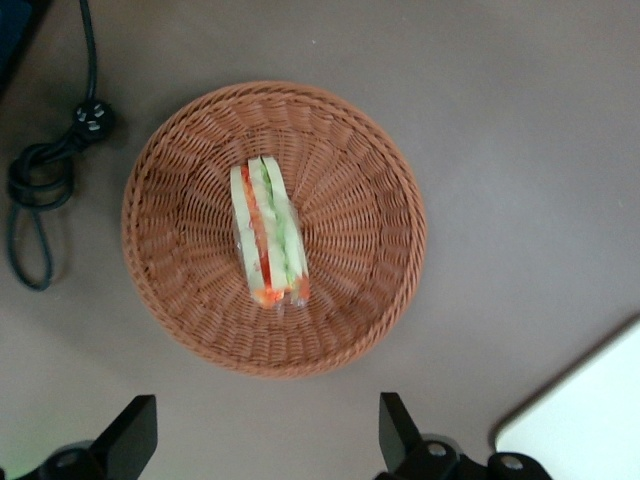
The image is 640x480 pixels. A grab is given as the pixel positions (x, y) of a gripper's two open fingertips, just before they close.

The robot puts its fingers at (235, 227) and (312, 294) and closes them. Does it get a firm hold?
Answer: No

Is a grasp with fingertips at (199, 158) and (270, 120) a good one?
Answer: No

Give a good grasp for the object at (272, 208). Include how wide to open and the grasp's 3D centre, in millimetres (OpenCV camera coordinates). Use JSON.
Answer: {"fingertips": [[235, 262], [306, 239]], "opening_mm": 65, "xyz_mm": [-44, 5, 329]}

